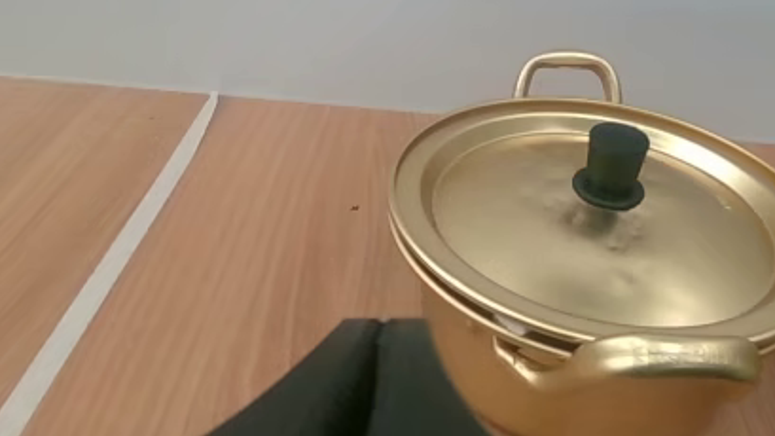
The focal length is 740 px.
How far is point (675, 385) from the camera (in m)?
0.228
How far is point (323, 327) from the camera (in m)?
0.318
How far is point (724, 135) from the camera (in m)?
0.509
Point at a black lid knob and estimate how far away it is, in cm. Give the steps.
Position in the image: (609, 184)
Edge pixels: (606, 207), (615, 124)
Apparent size = √((615 - 606)² + (207 - 124)²) = 83 px
Physical size ≈ 3.1 cm
Distance = focal length · physical size / apparent size = 740 · 3.1 / 83 = 27.6 cm
